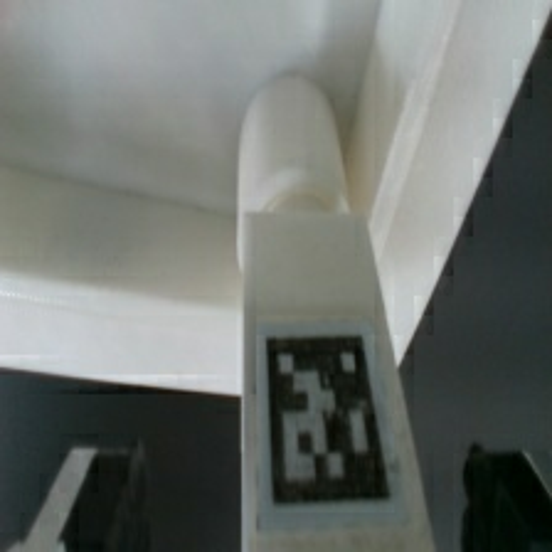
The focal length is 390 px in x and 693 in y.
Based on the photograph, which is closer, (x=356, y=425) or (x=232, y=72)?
(x=356, y=425)

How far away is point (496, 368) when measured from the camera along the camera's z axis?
0.20 meters

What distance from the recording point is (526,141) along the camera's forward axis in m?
0.14

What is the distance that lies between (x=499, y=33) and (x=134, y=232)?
105mm

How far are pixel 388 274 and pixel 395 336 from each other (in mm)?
19

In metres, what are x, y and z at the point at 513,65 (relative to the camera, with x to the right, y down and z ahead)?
(0.055, -0.027, 0.092)

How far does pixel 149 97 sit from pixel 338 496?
87 mm

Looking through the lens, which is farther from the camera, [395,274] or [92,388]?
[92,388]

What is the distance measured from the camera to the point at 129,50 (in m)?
0.11

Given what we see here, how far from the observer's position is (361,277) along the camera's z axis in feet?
0.29

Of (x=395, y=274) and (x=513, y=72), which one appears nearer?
(x=513, y=72)

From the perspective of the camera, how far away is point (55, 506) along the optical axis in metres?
0.07

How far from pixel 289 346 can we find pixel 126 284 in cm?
6.2

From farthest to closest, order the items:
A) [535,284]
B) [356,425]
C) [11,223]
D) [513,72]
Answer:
1. [535,284]
2. [11,223]
3. [513,72]
4. [356,425]

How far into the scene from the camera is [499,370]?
0.645 feet

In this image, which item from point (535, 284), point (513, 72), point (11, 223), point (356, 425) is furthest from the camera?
point (535, 284)

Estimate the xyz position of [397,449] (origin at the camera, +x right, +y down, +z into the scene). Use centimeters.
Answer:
(2.1, 1.8, 7.1)

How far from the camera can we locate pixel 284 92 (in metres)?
0.11

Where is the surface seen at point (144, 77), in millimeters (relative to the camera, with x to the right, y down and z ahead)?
(-40, -32, 115)

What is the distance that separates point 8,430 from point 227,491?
0.11m

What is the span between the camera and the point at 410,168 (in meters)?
0.10

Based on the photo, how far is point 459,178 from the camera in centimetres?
10.5

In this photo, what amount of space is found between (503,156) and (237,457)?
151mm
